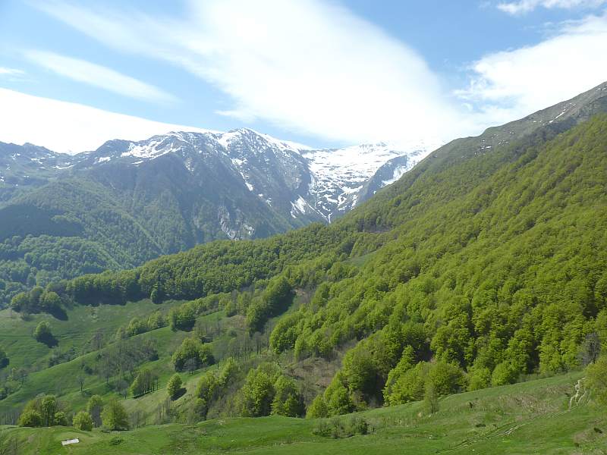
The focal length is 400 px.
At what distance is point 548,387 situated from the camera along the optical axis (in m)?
61.2

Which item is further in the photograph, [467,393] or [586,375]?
[467,393]

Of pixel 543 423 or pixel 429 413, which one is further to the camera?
pixel 429 413

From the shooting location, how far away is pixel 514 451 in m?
41.6

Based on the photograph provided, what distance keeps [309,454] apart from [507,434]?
26327 mm

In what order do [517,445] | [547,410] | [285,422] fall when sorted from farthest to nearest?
[285,422] > [547,410] > [517,445]

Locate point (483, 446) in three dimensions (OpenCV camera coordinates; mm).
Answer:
(20878, 25361, 46500)

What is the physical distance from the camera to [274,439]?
220 ft

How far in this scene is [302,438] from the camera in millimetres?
66500

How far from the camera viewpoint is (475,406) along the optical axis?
6388 centimetres

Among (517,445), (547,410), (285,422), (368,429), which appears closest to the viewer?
(517,445)

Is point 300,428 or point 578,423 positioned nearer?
point 578,423

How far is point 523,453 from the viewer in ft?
133

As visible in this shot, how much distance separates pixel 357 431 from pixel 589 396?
33601 mm

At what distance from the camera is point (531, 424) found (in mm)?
49688

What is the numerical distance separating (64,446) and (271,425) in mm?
36022

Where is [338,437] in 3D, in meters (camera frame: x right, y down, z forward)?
(5.69, 34.57, 66.12)

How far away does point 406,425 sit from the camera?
66188mm

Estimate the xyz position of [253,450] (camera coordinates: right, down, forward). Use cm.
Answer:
(-782, 3518, 6319)

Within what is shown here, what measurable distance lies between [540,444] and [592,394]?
15.0 meters

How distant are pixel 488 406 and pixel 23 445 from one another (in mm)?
83115

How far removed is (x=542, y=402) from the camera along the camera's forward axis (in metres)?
57.8

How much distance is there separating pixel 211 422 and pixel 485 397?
51.3m
